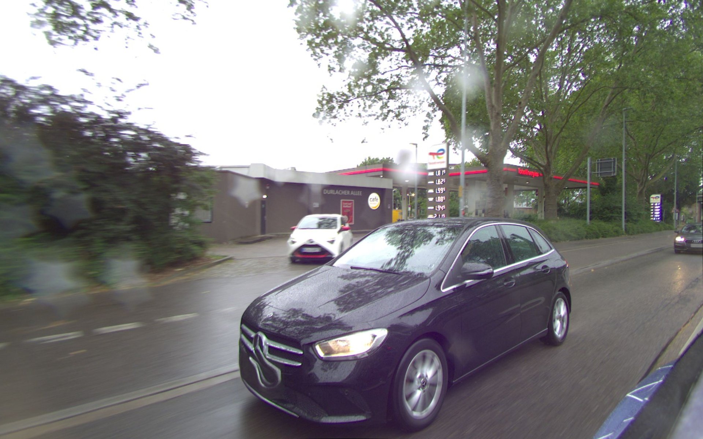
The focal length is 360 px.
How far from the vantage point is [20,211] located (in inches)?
273

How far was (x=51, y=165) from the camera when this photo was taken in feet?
24.0

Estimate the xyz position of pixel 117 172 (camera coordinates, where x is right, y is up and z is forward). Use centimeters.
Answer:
(-522, 95, 826)

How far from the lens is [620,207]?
1316 inches

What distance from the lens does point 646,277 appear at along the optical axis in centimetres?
943

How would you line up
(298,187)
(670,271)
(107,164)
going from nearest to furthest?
(107,164) → (670,271) → (298,187)

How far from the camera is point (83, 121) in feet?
25.3

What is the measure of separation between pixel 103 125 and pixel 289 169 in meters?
17.6

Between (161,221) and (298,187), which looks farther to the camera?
(298,187)

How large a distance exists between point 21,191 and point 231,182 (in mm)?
10606

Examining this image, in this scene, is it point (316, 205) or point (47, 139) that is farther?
point (316, 205)

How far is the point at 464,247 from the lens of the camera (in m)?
3.39

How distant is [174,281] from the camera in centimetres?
763

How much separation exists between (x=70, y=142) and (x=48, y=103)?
871 millimetres

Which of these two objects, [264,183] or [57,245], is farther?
[264,183]

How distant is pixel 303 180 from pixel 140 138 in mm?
17148

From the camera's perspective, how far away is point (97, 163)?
8147 mm

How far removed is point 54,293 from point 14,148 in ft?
10.8

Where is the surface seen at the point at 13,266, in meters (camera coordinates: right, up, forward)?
(-5.63, -0.83, 6.14)

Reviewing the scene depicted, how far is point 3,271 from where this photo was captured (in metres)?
5.88

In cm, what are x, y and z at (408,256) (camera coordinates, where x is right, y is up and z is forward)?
(83, -53, 486)

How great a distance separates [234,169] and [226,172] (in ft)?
13.8

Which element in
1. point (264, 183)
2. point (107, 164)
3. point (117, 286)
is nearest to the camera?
point (117, 286)
